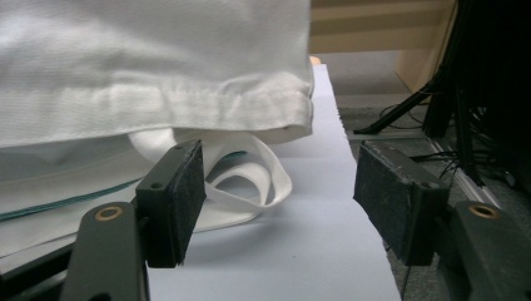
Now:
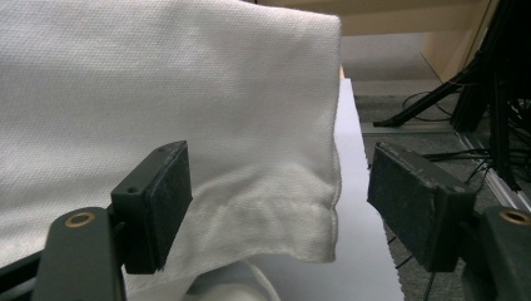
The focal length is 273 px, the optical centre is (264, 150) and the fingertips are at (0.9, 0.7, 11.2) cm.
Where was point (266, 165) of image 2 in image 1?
[267, 72]
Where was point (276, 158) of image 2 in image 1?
[273, 68]
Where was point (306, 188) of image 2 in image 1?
[292, 85]
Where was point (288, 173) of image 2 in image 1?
[281, 76]
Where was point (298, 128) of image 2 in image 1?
[287, 47]
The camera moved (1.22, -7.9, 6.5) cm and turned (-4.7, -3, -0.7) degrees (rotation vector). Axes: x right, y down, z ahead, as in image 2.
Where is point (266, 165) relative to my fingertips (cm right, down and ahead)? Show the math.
In image 1: (267, 72)
Lens distortion: small
Without the rotation = (267, 72) rotated by (4.7, 3, 0.7) degrees = (283, 47)
Disparity in y = 47 − 165 = -118 px
Pixels from centre = 47 − 150 = -103 px
Depth = (focal length × move down − pixels from centre × move ahead) / disparity = (273 × (-7.9) − (-103) × 6.5) / (-118) = (-2156.7 − (-669.5)) / (-118) = -1487.2 / (-118) = 12.6 cm
Right of the camera = (x − centre x) × depth / focal length = (266 − 264) × 12.6 / 273 = 0.1 cm
Down from the camera = (y − centre y) × depth / focal length = (165 − 150) × 12.6 / 273 = 0.7 cm
From the fingertips = (right, down, depth) − fingertips = (0.1, 0.7, 12.6) − (0.9, 0.7, 11.2) = (-0.8, 0.0, 1.4) cm
Between the fingers? maybe
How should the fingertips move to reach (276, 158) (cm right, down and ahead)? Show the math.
In image 1: (273, 68)
Lens distortion: small
Without the rotation = (273, 68) rotated by (4.7, 3, 0.7) degrees = (289, 43)
Disparity in y = 43 − 158 = -115 px
Pixels from centre = 43 − 150 = -107 px
Depth = (focal length × move down − pixels from centre × move ahead) / disparity = (273 × (-7.9) − (-107) × 6.5) / (-115) = (-2156.7 − (-695.5)) / (-115) = -1461.2 / (-115) = 12.7 cm
Right of the camera = (x − centre x) × depth / focal length = (276 − 264) × 12.7 / 273 = 0.6 cm
Down from the camera = (y − centre y) × depth / focal length = (158 − 150) × 12.7 / 273 = 0.4 cm
From the fingertips = (right, down, depth) − fingertips = (0.6, 0.4, 12.7) − (0.9, 0.7, 11.2) = (-0.3, -0.3, 1.5) cm
Between the fingers? maybe
